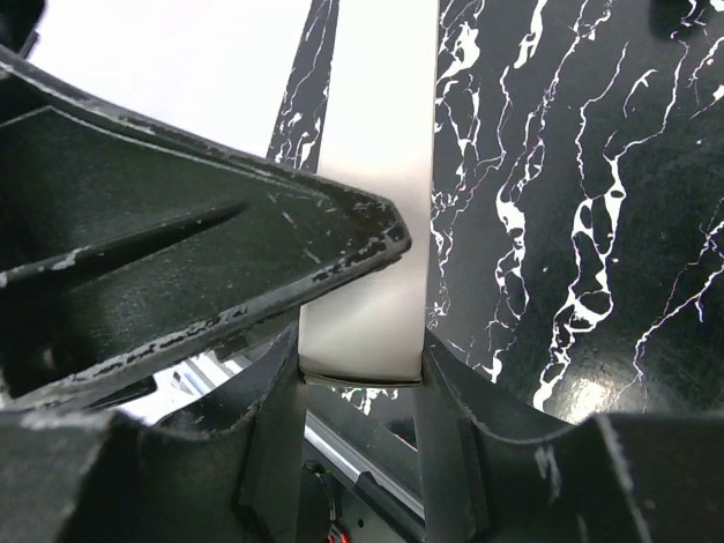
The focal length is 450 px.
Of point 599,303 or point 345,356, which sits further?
point 599,303

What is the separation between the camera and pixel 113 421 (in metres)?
0.039

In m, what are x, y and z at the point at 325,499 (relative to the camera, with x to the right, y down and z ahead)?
(-0.028, 0.175, 0.342)

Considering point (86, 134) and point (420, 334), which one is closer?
point (86, 134)

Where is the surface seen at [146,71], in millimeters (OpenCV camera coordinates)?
(-224, -208, 471)

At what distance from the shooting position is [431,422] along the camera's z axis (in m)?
0.102

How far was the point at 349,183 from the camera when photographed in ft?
0.410

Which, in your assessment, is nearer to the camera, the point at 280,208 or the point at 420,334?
the point at 280,208

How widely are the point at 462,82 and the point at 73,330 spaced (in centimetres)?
32.3

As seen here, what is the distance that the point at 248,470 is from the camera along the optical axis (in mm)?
65

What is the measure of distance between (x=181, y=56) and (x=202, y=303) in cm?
49.0

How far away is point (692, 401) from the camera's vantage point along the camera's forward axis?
0.698 ft

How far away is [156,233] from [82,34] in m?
0.466

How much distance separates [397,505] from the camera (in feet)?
1.058

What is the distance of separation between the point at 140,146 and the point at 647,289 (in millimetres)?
243

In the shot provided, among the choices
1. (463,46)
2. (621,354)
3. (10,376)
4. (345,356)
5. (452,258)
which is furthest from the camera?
(463,46)

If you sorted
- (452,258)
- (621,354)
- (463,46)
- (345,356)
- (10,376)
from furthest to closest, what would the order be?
1. (463,46)
2. (452,258)
3. (621,354)
4. (345,356)
5. (10,376)

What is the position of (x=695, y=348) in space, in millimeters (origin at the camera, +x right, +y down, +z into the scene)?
(162, 37, 215)

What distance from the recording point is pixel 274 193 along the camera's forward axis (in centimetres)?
9.6

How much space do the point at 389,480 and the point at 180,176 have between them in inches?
12.00

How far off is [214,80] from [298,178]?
19.17 inches

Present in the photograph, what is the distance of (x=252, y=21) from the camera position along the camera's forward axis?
52.1 cm

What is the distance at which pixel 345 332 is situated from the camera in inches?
4.59
